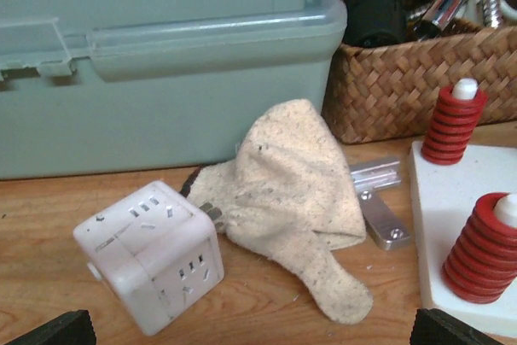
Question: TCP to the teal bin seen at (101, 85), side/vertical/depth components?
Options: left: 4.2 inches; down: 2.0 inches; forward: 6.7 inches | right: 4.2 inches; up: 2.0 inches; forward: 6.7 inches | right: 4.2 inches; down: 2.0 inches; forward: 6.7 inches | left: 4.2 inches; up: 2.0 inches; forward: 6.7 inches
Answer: left: 4.2 inches; up: 2.0 inches; forward: 6.7 inches

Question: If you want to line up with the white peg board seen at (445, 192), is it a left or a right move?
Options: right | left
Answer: right

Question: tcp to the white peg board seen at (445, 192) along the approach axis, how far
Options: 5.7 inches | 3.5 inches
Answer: 5.7 inches

